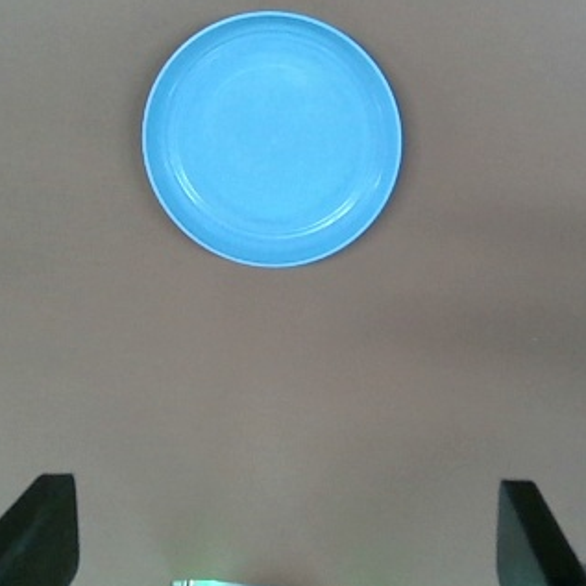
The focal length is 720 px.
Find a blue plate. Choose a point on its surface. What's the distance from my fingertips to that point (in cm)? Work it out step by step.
Where the fingertips would meet: pixel (294, 492), depth ≈ 16.4 cm
Blue plate: pixel (272, 128), depth ≈ 56.9 cm
Forward = object depth - fingertip depth = 56.9 - 16.4 = 40.5 cm
Right of the fingertips ≈ -4.4 cm
Down from the fingertips ≈ -14.2 cm
Straight-line distance = √(forward² + right² + down²) = √(40.5² + (-4.4)² + (-14.2)²) = 43.1 cm
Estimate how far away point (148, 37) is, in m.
0.551
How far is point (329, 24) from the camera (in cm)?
55.3
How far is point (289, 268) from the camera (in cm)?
61.1
